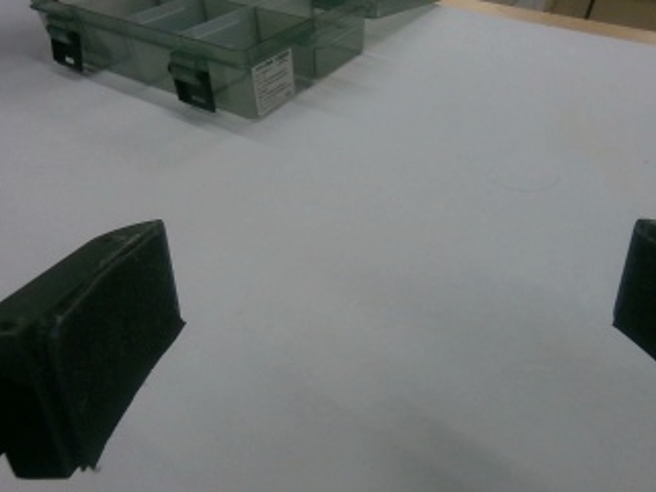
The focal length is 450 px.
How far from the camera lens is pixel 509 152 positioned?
23.5 centimetres

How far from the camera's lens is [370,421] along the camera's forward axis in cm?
13.7

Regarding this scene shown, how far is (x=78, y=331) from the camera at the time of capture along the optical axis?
6.3 centimetres

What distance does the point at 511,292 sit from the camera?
16.9 cm

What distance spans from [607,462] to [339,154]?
180 millimetres

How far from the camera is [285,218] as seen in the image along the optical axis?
207 mm

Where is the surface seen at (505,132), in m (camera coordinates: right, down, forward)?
(0.102, -0.066, 0.249)

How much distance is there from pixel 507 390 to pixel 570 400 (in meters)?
0.02

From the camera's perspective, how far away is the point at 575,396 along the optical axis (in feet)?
0.45

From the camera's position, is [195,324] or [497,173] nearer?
[195,324]

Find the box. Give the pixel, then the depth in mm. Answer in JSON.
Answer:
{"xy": [208, 52], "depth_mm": 245}

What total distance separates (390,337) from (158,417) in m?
0.08

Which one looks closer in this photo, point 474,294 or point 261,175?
point 474,294

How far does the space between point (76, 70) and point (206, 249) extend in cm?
20.6

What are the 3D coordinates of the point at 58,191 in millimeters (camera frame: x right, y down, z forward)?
(-131, -27, 228)

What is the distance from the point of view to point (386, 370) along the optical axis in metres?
0.15

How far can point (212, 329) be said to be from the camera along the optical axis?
0.17 meters

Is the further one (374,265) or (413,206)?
(413,206)
